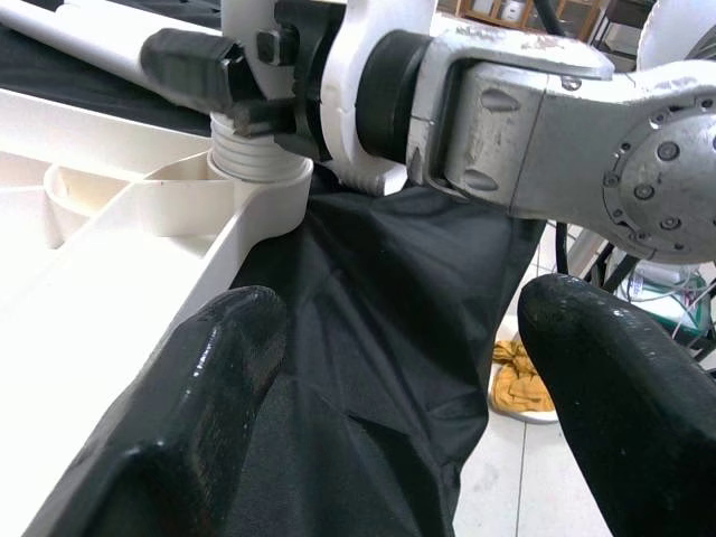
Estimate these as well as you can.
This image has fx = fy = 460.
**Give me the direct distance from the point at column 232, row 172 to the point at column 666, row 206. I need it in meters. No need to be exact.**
0.17m

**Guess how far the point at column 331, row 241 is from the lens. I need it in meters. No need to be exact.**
0.24m

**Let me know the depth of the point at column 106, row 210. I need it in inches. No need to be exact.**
7in

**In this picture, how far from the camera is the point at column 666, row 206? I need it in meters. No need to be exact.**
0.13m

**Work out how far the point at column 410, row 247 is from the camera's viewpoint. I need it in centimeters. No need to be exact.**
24cm

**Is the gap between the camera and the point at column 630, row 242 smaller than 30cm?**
Yes

